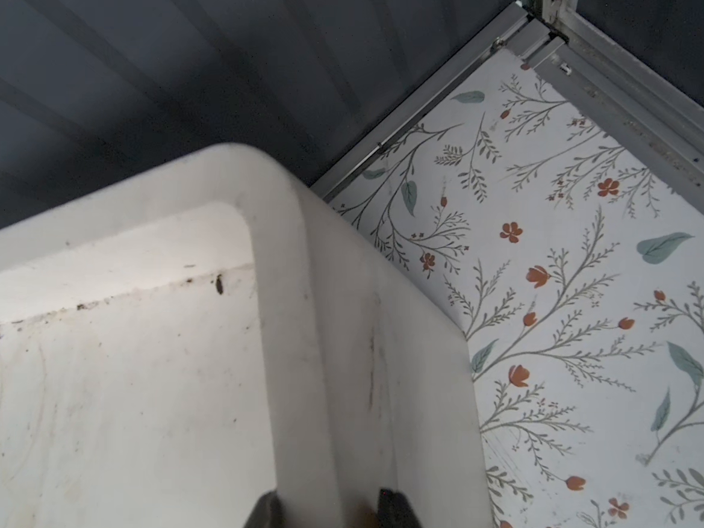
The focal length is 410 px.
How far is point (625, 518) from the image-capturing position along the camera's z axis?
0.877ft

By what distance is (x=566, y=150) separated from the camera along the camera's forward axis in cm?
34.3

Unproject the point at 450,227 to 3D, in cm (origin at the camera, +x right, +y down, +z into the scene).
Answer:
(8.7, -2.9, 36.5)

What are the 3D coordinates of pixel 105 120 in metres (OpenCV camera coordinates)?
(-0.182, -0.098, 0.298)

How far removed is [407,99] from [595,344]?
278 mm

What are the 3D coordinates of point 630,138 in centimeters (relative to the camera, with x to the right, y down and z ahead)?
(22.5, -9.4, 33.9)

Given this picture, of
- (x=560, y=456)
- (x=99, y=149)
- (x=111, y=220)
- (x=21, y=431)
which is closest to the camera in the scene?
(x=111, y=220)

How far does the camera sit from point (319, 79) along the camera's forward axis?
37.7cm

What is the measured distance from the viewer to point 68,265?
4.89 inches

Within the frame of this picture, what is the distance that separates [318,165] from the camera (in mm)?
456

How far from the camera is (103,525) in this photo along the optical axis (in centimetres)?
13.5

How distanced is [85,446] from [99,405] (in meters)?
0.01

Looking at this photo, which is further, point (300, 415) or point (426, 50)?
point (426, 50)

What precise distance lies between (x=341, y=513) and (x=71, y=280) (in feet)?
0.39

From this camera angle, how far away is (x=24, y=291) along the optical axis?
0.14 metres

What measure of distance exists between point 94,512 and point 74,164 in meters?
0.26

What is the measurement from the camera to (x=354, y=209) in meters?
0.41

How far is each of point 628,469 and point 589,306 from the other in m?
0.11

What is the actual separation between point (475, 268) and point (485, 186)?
0.227 ft

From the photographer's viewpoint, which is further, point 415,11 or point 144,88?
point 415,11

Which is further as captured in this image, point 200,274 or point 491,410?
point 491,410

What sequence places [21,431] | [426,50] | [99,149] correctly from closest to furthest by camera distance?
[21,431]
[99,149]
[426,50]

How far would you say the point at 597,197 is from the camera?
32.6cm
